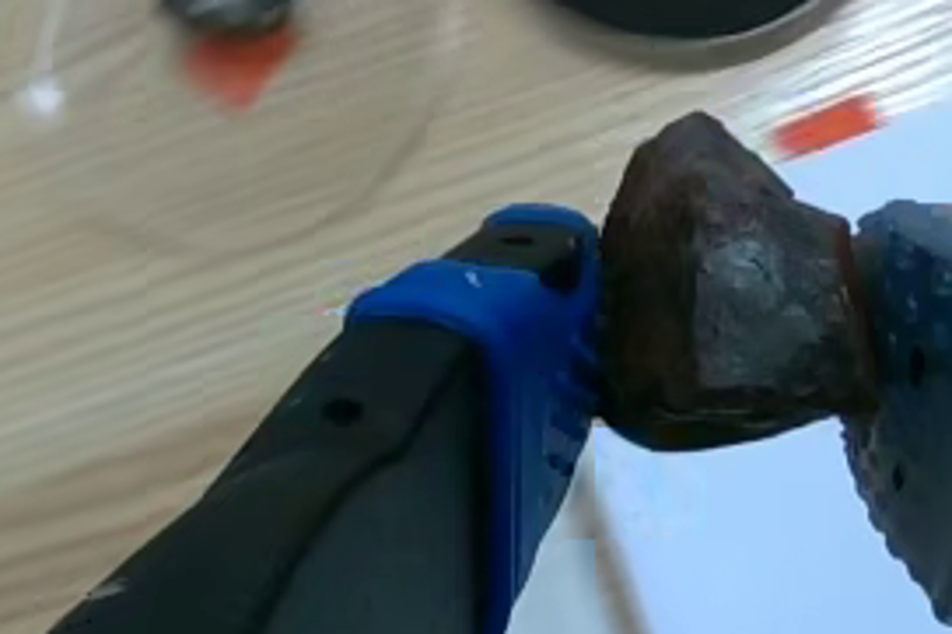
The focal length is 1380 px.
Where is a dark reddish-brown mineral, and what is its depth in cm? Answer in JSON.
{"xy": [729, 309], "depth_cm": 12.7}
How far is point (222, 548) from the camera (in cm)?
8.7
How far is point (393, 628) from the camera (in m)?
0.10
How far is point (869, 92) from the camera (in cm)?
27.0
